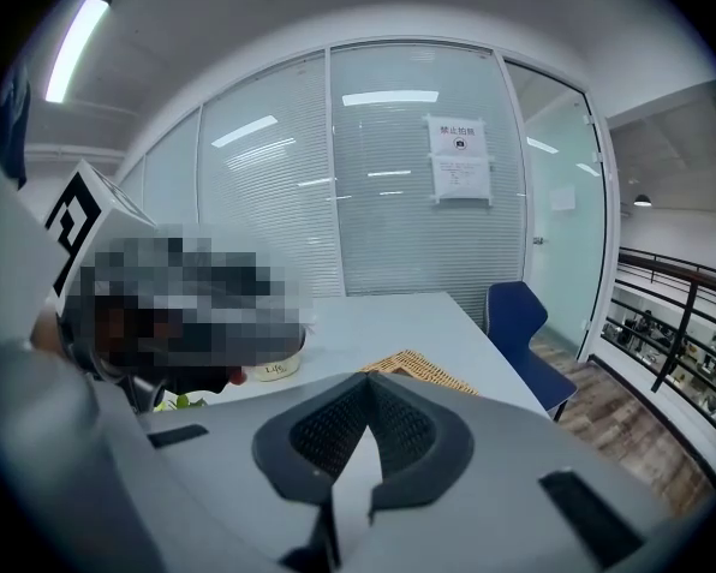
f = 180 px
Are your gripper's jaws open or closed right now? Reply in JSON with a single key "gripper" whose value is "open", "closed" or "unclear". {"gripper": "closed"}
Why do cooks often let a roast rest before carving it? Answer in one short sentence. Resting helps the meat hold on to its juices when it is cut.
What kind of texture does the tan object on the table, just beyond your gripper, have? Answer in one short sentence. It has a woven, wicker-like texture.
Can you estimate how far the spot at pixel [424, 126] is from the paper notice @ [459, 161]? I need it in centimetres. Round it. 27
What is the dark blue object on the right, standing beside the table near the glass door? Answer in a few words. A blue chair.
